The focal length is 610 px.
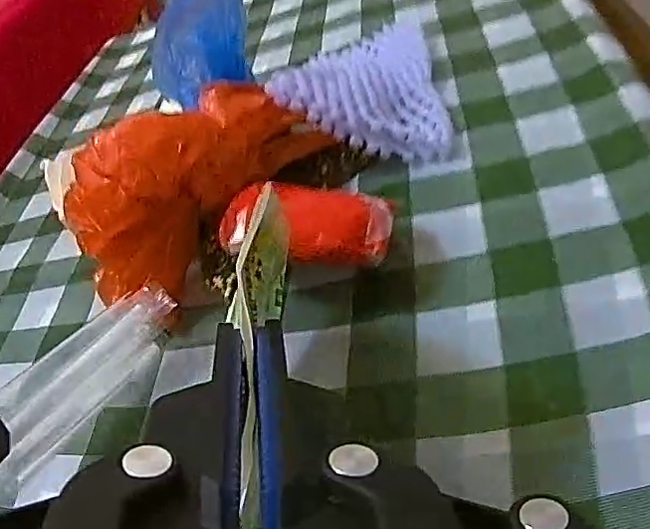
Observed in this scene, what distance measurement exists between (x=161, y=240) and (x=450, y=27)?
0.257 metres

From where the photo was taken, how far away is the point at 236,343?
0.115 m

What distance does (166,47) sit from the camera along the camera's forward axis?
297mm

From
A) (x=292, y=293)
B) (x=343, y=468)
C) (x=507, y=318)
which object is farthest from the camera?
(x=292, y=293)

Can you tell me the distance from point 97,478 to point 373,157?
26.9 centimetres

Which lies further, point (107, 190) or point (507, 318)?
point (107, 190)

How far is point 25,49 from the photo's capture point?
0.533 m

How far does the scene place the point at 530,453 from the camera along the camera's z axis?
0.189 meters

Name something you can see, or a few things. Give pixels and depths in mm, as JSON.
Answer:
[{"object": "checkered counter", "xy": [545, 258], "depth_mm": 241}]

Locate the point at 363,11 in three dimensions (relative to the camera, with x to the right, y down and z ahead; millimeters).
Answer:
(35, -202, 464)

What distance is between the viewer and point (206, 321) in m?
0.285

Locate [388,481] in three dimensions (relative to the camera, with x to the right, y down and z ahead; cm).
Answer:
(0.9, 3.0, 8.0)

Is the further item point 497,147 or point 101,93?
point 101,93

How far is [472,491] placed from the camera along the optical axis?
0.187 m

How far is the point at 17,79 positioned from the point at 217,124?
36.3 centimetres

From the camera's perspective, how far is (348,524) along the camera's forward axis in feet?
0.252

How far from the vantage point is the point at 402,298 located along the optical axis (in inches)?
10.03

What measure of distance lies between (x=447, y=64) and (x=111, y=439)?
290mm
